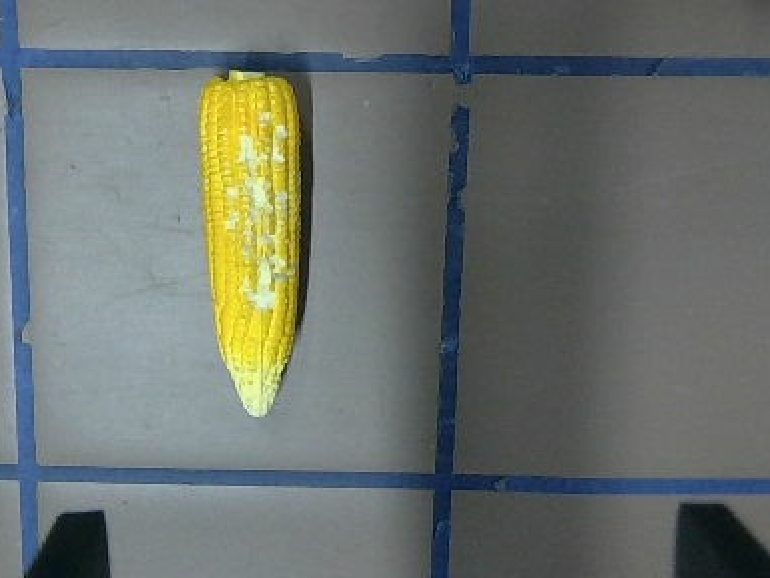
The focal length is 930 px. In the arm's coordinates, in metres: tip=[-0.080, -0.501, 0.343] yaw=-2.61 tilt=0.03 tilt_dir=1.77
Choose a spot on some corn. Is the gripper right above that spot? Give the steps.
Corn: at (251, 181)
Where the gripper would land: (346, 212)
Offset right in the image ≈ -0.046 m
Offset up in the image ≈ 0.024 m
Image right, in the arm's axes = (cos(yaw), sin(yaw)) = (cos(-2.61), sin(-2.61)) = (-0.862, -0.507)
Image up, in the arm's axes = (-sin(yaw), cos(yaw)) = (0.507, -0.862)
Move = offset right · image right + offset up · image up = -0.046 · (-0.862, -0.507) + 0.024 · (0.507, -0.862) = (0.052, 0.003) m
New position = tip + move = (-0.080, -0.501) + (0.052, 0.003) = (-0.028, -0.498) m
Distance to move = √(0.052² + 0.003²) = 0.052 m
Lined up (within 0.02 m)? 0.052 ≥ 0.02, so no
